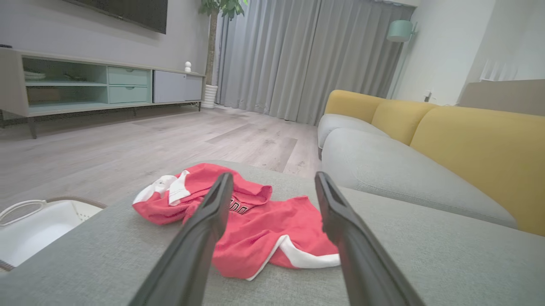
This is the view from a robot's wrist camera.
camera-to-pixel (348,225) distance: 0.07m
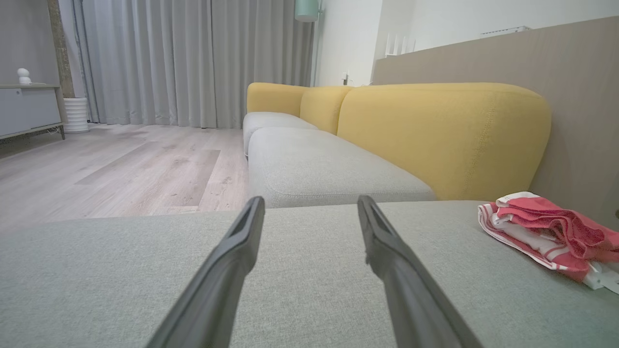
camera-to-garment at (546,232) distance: 0.34m
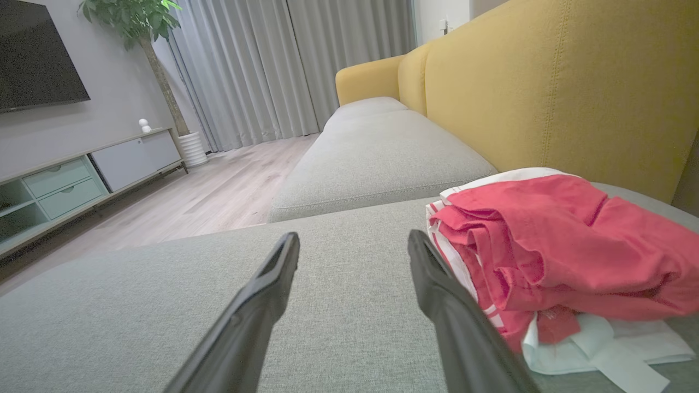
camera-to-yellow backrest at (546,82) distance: 0.45m
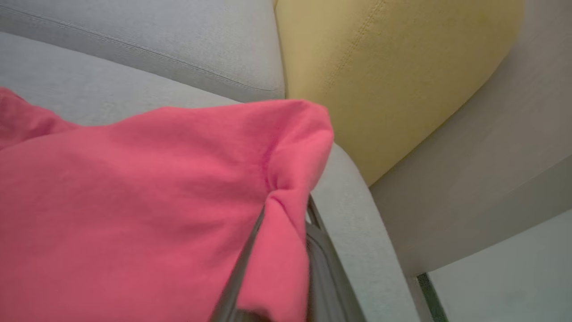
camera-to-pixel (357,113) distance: 0.43m
